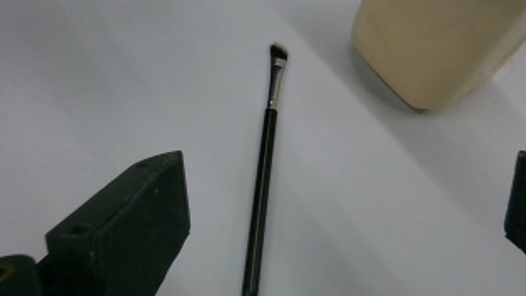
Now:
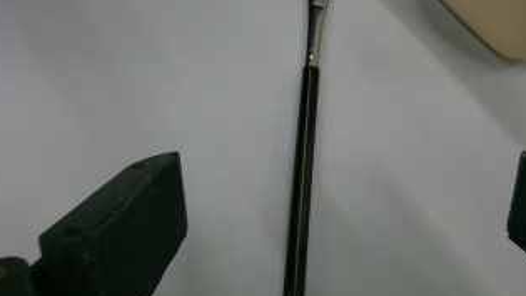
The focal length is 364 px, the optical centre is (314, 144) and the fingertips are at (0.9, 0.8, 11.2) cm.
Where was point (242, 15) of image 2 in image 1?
[220, 70]
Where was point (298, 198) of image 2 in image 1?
[258, 203]
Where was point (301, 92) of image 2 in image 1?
[262, 128]
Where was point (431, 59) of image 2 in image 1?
[361, 107]
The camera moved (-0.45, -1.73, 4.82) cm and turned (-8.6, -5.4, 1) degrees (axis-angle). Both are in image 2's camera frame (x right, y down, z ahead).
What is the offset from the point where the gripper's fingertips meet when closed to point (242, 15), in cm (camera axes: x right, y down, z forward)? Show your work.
In image 1: (220, 70)
Lens distortion: small
With the camera's turn undone = (220, 70) rotated by (8.6, 5.4, -1) degrees = (251, 14)
Disparity in x = 251 − 242 = 9 px, too small to triangulate
Depth ≈ 16.5 cm
Right of the camera = (x − centre x) × depth ÷ focal length = (242 − 314) × 16.5 ÷ 364 = -3.3 cm
Down from the camera = (y − centre y) × depth ÷ focal length = (15 − 144) × 16.5 ÷ 364 = -5.8 cm
From the fingertips = (right, down, depth) − fingertips = (-3.3, -5.8, 16.5) − (0.9, 0.8, 11.2) = (-4.2, -6.6, 5.3) cm
Between the fingers? no
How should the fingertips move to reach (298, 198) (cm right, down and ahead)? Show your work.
In image 1: (258, 203)
Lens distortion: small
With the camera's turn undone = (258, 203) rotated by (8.6, 5.4, -1) degrees = (294, 148)
Disparity in y = 148 − 198 = -50 px
Pixels from centre = 148 − 144 = 4 px
Depth = (focal length × move down − pixels from centre × move ahead) ÷ disparity = (364 × (-1.73) − 4 × 4.82) ÷ (-50) = (-629.72 − 19.28) ÷ (-50) = -649 ÷ (-50) = 13.0 cm
Right of the camera = (x − centre x) × depth ÷ focal length = (298 − 314) × 13.0 ÷ 364 = -0.6 cm
Down from the camera = (y − centre y) × depth ÷ focal length = (198 − 144) × 13.0 ÷ 364 = 1.9 cm
From the fingertips = (right, down, depth) − fingertips = (-0.6, 1.9, 13.0) − (0.9, 0.8, 11.2) = (-1.5, 1.1, 1.8) cm
Between the fingers? maybe
